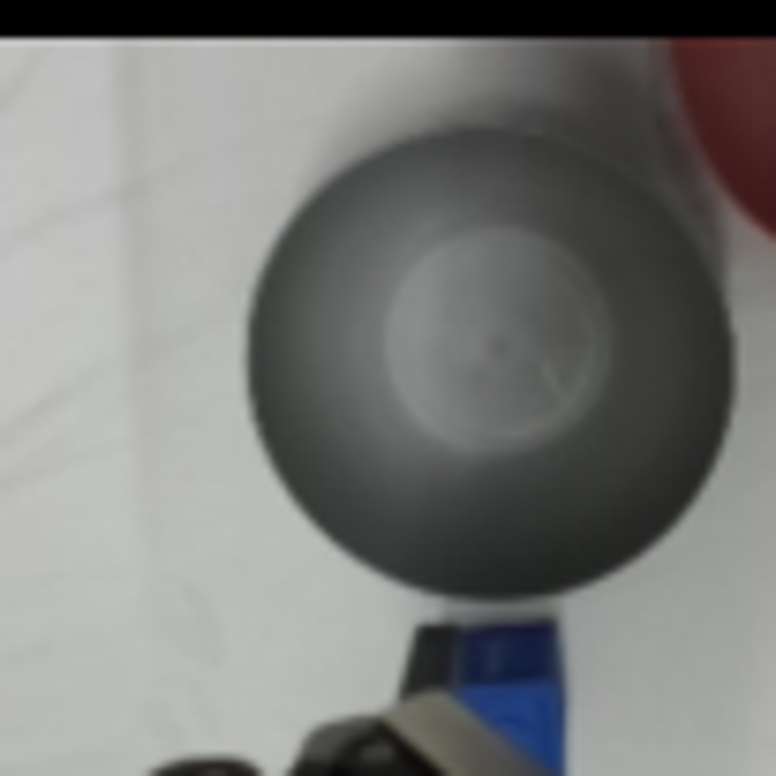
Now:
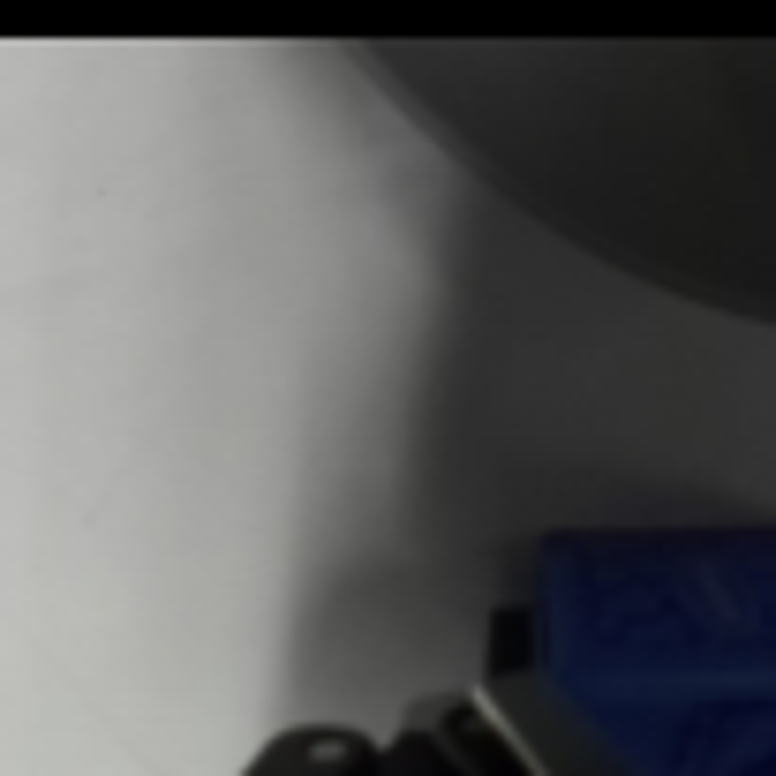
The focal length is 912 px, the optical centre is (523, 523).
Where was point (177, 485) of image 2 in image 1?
[295, 620]
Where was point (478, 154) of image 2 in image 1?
[372, 567]
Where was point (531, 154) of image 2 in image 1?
[389, 557]
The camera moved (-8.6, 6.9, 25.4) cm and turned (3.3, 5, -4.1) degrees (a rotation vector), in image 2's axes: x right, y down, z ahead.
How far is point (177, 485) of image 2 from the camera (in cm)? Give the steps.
Match in image 1: (295, 620)
Lens distortion: small
Corrected for the turn = (295, 620) rotated by (-3.3, -5, 4.1) degrees = (198, 657)
Shift in y = 657 - 485 = 172 px
Pixels from centre = 657 - 523 = 134 px
Depth = (focal length * move down - pixels from centre * move ahead) / shift = (912 * 6.9 - 134 * 25.4) / 172 = (6292.8 - 3403.6) / 172 = 2889.2 / 172 = 16.8 cm
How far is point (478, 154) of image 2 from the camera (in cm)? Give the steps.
Match in image 1: (372, 567)
Lens distortion: small
Corrected for the turn = (372, 567) rotated by (-3.3, -5, 4.1) degrees = (283, 607)
Shift in y = 607 - 154 = 453 px
Pixels from centre = 607 - 523 = 84 px
Depth = (focal length * move down - pixels from centre * move ahead) / shift = (912 * 6.9 - 84 * 25.4) / 453 = (6292.8 - 2133.6) / 453 = 4159.2 / 453 = 9.2 cm
